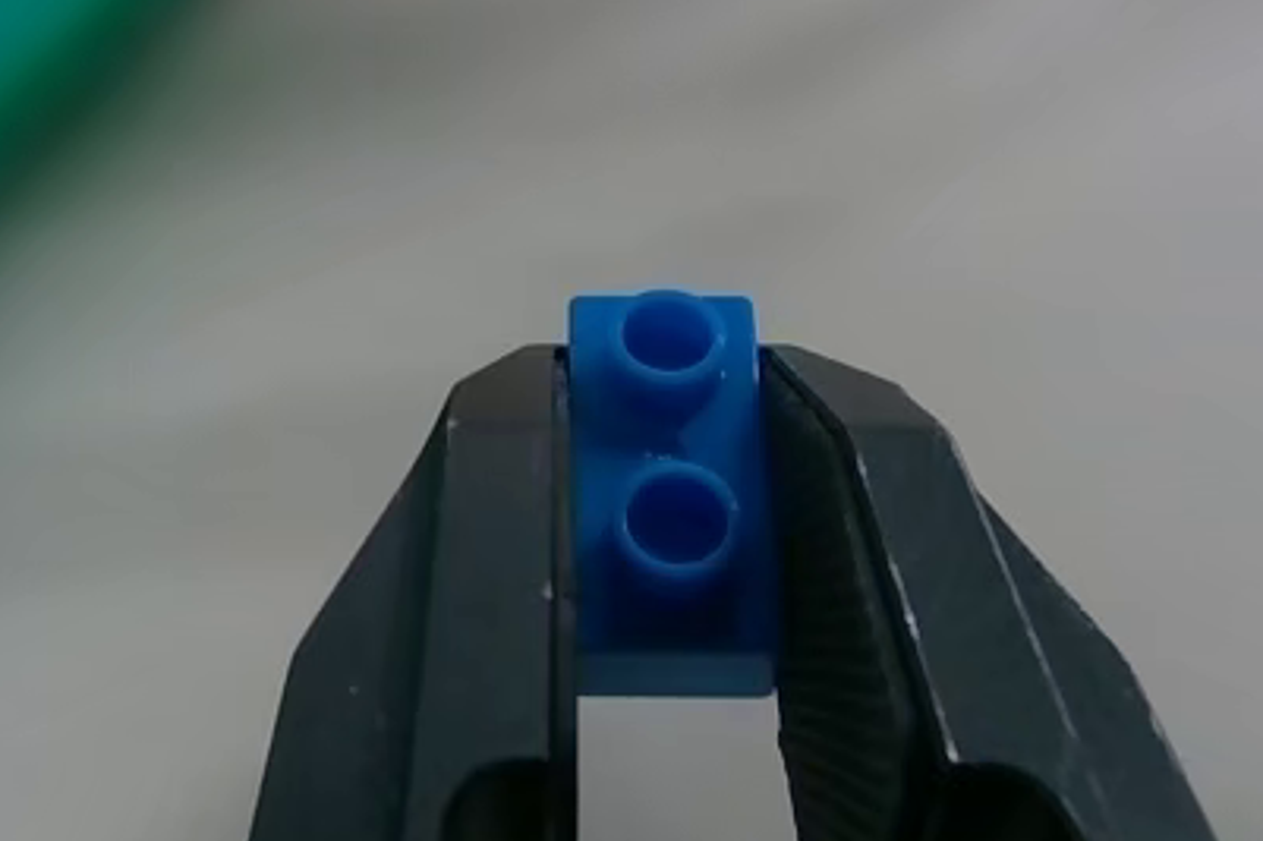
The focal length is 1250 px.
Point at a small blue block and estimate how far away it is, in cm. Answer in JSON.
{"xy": [678, 568], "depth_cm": 8.1}
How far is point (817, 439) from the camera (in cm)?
7.9
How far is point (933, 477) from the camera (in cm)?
7.4
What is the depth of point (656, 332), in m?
0.096
